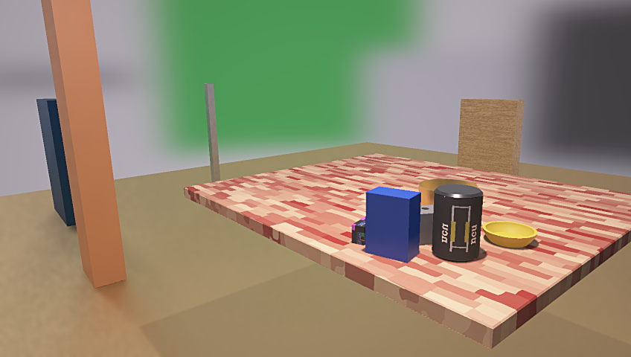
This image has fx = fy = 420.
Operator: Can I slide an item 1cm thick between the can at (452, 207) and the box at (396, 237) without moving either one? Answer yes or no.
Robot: yes
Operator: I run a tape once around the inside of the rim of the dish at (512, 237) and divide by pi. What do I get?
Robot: 8cm
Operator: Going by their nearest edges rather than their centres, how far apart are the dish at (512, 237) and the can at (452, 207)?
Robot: 4cm
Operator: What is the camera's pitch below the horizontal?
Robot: 13 degrees
